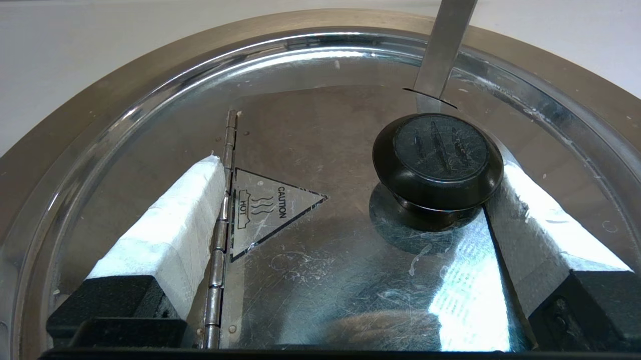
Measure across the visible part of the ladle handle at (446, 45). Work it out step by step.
True span ≈ 1.4 cm
Opposite edges: (428, 39), (458, 49)
Span in pixels = sqrt((458 - 428)^2 + (49 - 39)^2) = 32 px
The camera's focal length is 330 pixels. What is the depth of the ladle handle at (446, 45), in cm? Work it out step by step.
Depth = focal length * true span / span in pixels = 330 * 1.4 / 32 = 14.4 cm
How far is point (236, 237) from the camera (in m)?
0.129
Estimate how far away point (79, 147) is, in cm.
14.5
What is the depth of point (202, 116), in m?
0.166
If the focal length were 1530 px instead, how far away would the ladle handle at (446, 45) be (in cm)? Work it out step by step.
Depth = focal length * true span / span in pixels = 1530 * 1.4 / 32 = 66.9 cm
